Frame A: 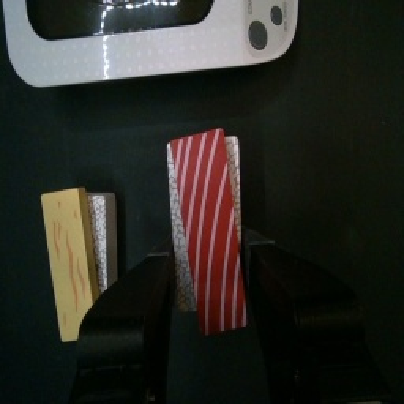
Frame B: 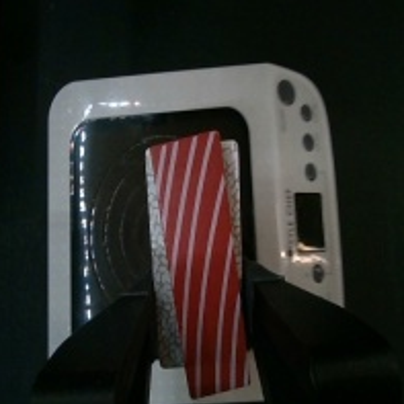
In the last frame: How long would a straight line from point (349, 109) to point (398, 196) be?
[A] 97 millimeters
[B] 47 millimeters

[B]

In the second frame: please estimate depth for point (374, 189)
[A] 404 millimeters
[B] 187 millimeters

[B]

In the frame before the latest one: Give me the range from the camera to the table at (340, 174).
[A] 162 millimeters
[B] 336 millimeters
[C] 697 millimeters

[A]

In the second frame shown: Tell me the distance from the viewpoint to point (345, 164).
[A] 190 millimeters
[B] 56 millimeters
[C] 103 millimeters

[A]

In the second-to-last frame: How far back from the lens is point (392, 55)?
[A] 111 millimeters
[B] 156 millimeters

[B]

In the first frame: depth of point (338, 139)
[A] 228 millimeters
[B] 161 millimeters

[B]

